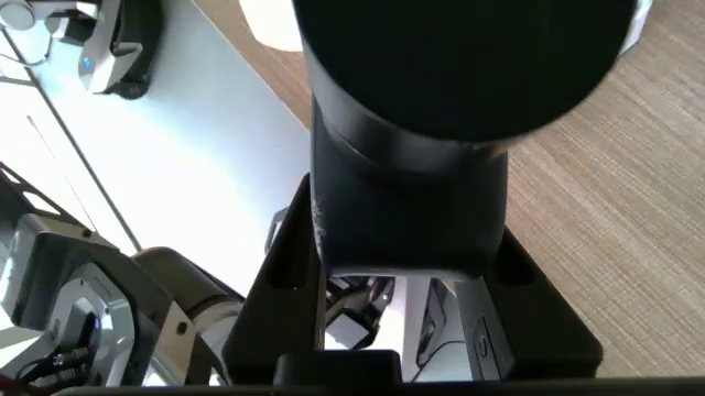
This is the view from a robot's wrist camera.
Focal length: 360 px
(1) Let me know the depth of the surface at 161,47. (in feet)
Solution: The depth is 5.5 feet.
(2) I need to know: is the surface at 588,234 over 0.3 feet from the camera? True or false?
Solution: true
(3) how far is it the surface at 163,123 to the surface at 58,305
(in feet)
Solution: About 4.9 feet apart.
(4) Which of the surface at 221,152 and the surface at 58,305 is at the greater distance from the camera?
Solution: I'd go with the surface at 221,152.
(5) Would you say the surface at 596,309 or the surface at 217,257 is farther from the camera?
Solution: I'd go with the surface at 217,257.
